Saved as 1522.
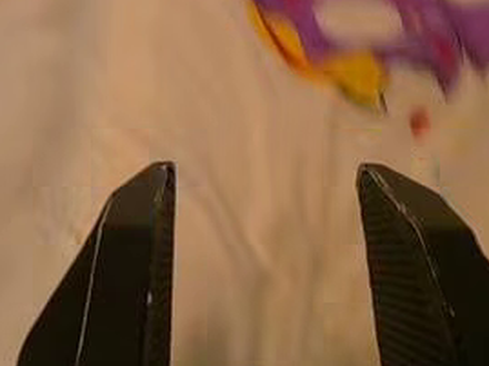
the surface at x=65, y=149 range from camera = 24.1 cm
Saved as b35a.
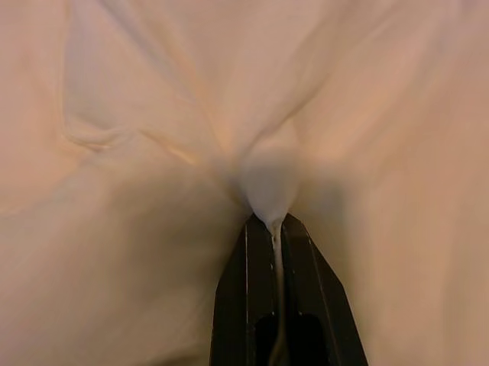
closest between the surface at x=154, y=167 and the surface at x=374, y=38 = the surface at x=154, y=167
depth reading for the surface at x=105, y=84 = 9.5 cm
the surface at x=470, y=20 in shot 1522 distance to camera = 27.9 cm
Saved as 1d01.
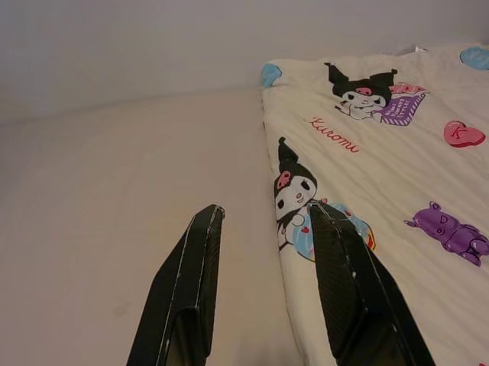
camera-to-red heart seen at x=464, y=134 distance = 65.3 cm
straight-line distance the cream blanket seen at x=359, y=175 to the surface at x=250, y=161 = 22.6 cm
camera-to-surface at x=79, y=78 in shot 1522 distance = 25.6 cm
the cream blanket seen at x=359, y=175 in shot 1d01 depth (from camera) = 59.5 cm
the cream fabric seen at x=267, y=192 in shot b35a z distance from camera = 9.0 cm
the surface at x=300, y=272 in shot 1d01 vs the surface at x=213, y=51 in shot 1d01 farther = the surface at x=213, y=51 in shot 1d01
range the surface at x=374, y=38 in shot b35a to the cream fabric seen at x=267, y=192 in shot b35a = 7.1 cm
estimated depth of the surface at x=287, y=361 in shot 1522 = 22.0 cm
